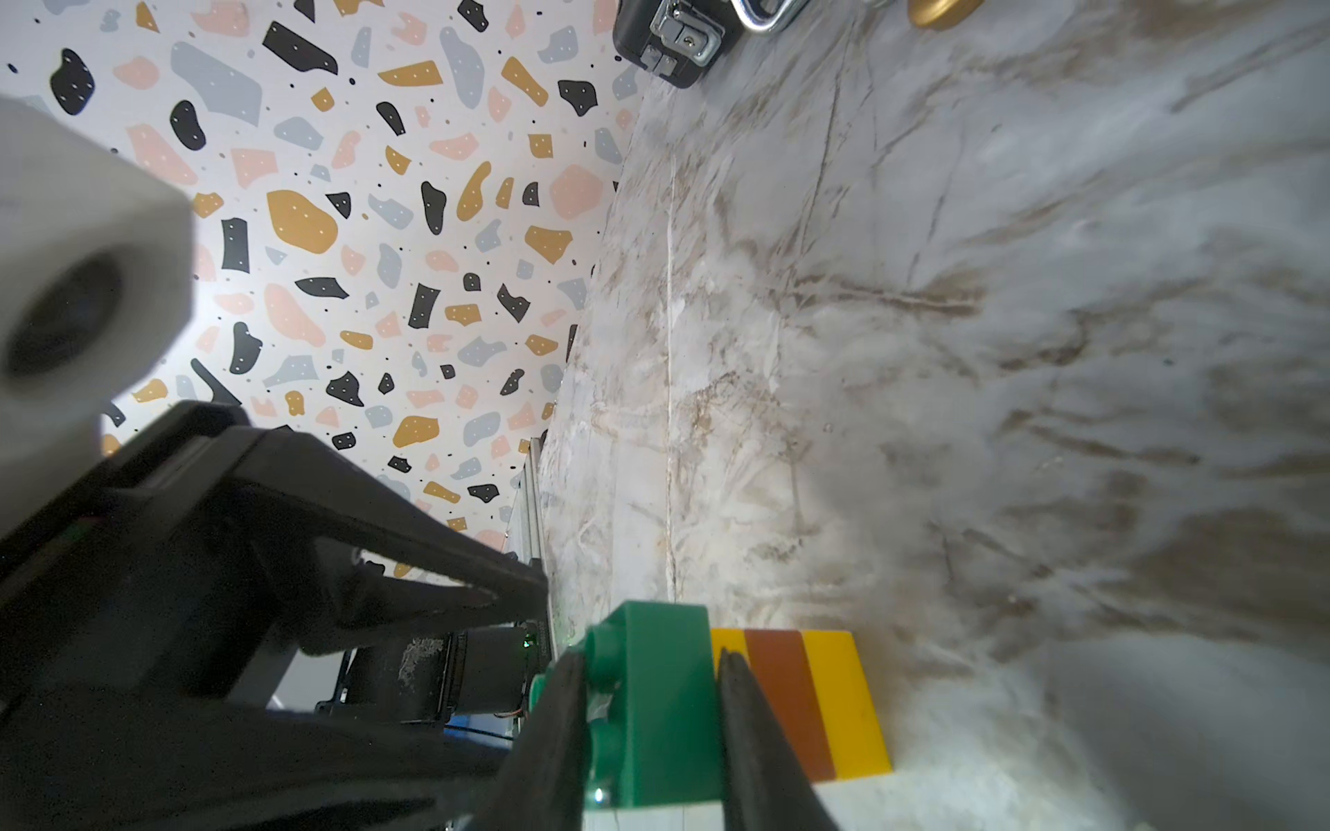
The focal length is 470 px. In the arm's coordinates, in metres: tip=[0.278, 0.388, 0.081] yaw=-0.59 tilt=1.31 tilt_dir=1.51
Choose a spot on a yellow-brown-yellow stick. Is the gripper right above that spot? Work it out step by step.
Yellow-brown-yellow stick: pixel (799, 698)
Spot straight below the gripper: (658, 678)
Error right in the image ≈ -0.007 m, after correcting for the viewing angle (in raw pixels, the point is right of the landing spot)
Error up in the image ≈ -0.004 m
Image right, in the arm's axes = (cos(yaw), sin(yaw)) = (cos(-0.59), sin(-0.59)) = (0.831, -0.556)
Image up, in the arm's axes = (-sin(yaw), cos(yaw)) = (0.556, 0.831)
Move = error right × image right + error up × image up = -0.007 × (0.831, -0.556) + (-0.004) × (0.556, 0.831) = (-0.008, 0.001) m
New position = tip + move = (0.278, 0.388) + (-0.008, 0.001) = (0.270, 0.389) m
Length of the move = √((-0.008)² + 0.001²) = 0.008 m
Lined up (within 0.02 m)? 0.008 < 0.02, so yes
